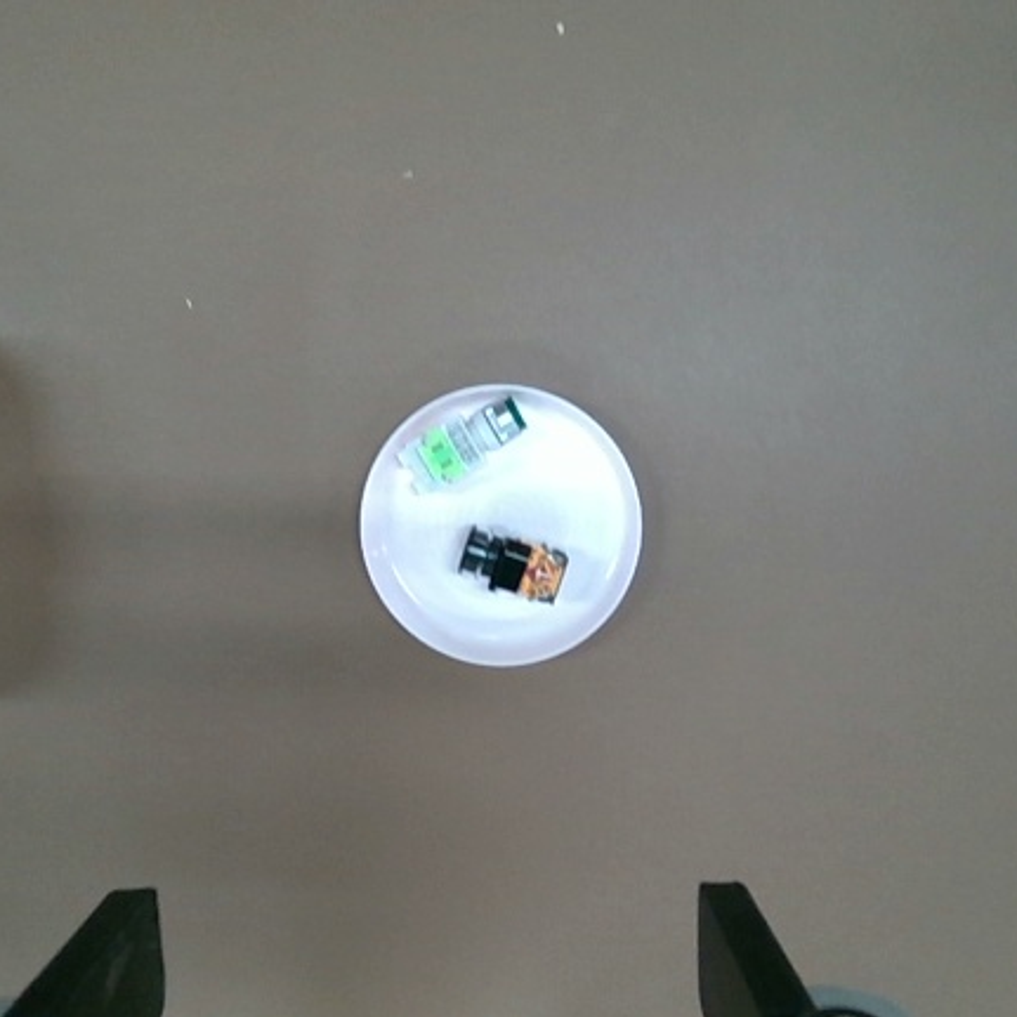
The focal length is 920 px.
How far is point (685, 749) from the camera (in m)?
0.632
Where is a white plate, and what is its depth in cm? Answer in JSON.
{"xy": [593, 621], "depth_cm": 60.8}
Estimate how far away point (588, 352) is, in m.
0.595
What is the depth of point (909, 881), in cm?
63.5
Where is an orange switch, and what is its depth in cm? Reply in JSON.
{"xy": [513, 567], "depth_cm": 59.3}
